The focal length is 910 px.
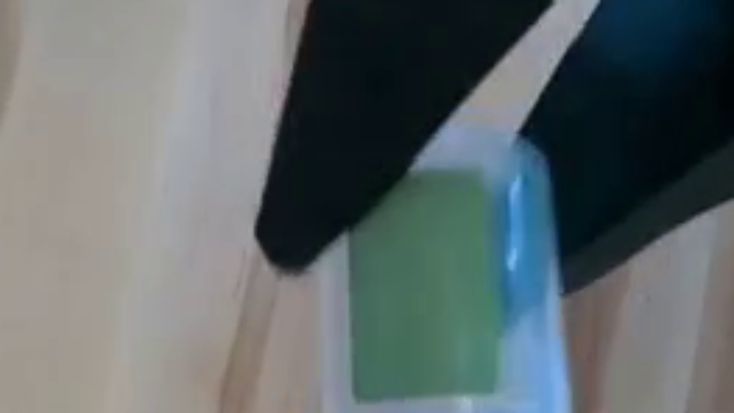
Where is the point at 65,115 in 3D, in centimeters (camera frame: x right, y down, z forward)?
(-9.3, -2.7, 28.3)

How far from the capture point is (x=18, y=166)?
0.914 feet

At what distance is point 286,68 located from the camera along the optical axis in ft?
0.949

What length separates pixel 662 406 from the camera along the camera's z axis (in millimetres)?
273

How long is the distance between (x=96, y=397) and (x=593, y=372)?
15.1 centimetres

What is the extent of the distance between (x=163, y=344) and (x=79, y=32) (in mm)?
101

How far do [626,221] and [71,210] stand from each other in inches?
7.87

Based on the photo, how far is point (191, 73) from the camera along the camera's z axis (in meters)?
0.287

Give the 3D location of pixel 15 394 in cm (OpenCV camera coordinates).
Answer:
(-10.4, 5.6, 26.4)

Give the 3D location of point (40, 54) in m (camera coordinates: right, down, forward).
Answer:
(-0.101, -0.046, 0.286)

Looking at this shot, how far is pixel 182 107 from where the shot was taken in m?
0.285

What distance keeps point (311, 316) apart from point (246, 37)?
0.296 feet

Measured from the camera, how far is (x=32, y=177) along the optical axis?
0.278 meters

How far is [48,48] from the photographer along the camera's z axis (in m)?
0.287

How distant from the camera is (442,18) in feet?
0.327

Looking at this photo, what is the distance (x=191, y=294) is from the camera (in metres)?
0.273

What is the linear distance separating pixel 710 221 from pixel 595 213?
0.181 metres

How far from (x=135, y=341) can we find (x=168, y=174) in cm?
5.2
